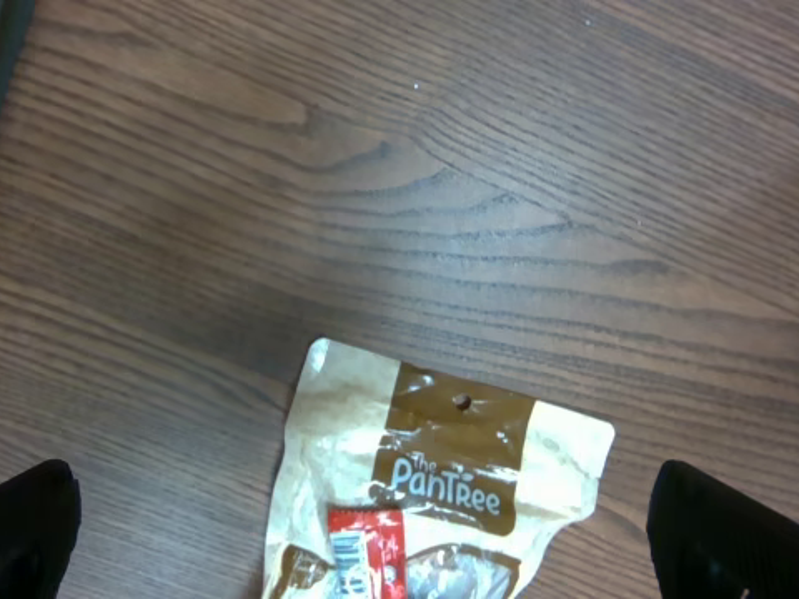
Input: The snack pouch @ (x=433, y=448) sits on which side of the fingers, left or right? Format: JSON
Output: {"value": "right"}
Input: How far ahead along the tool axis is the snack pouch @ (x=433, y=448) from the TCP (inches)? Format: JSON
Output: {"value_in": 4.9}
